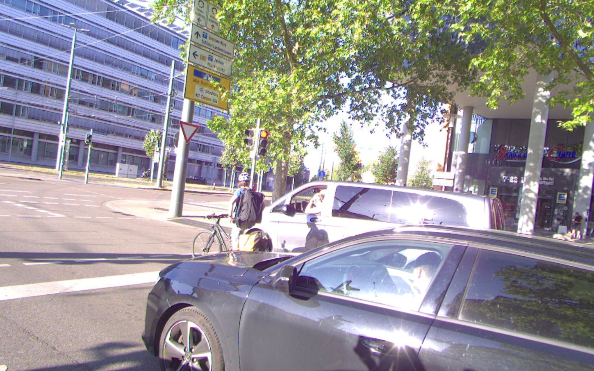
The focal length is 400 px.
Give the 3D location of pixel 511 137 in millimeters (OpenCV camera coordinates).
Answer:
(20901, -4474, 38841)

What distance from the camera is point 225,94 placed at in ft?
49.0

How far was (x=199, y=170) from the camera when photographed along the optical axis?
264ft

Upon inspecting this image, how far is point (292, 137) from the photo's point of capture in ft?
52.7

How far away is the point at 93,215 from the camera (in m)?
13.1

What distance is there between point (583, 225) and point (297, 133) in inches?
867

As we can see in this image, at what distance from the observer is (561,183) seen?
30.2 m

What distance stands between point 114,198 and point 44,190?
10.0 feet

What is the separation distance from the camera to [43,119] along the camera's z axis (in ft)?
183

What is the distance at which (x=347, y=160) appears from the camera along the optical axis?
122 ft

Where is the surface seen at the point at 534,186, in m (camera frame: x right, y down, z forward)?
(13.39, 0.07, 22.42)

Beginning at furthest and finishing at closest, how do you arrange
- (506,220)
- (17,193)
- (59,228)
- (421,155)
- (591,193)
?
1. (421,155)
2. (591,193)
3. (17,193)
4. (59,228)
5. (506,220)

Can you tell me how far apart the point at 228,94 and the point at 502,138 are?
32595 mm

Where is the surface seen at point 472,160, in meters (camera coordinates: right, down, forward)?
(16.98, -2.37, 38.65)

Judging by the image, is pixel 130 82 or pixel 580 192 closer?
pixel 580 192

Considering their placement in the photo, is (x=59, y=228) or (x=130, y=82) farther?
(x=130, y=82)

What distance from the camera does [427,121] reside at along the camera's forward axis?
22390mm

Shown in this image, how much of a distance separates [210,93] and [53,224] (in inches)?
287

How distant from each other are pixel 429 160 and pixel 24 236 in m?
50.5

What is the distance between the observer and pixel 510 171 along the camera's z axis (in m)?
33.5

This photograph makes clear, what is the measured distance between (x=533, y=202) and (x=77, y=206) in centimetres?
2257

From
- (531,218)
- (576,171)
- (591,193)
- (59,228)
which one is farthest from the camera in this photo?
(576,171)

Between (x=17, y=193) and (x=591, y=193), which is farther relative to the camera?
(x=591, y=193)
